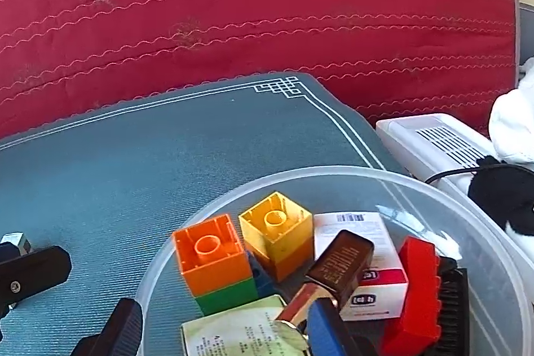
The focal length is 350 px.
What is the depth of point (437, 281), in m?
0.163
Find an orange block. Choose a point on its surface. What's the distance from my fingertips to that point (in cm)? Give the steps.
Where the fingertips would meet: at (228, 311), depth ≈ 12.9 cm
Orange block: at (213, 262), depth ≈ 16.6 cm
Ahead = object depth - fingertip depth = 16.6 - 12.9 = 3.7 cm
Right of the fingertips ≈ -0.7 cm
Down from the fingertips ≈ -1.4 cm
Distance = sqrt(ahead^2 + right^2 + down^2) = sqrt(3.7^2 + (-0.7)^2 + (-1.4)^2) = 4.0 cm
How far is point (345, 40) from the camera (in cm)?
60.2
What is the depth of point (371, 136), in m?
0.348
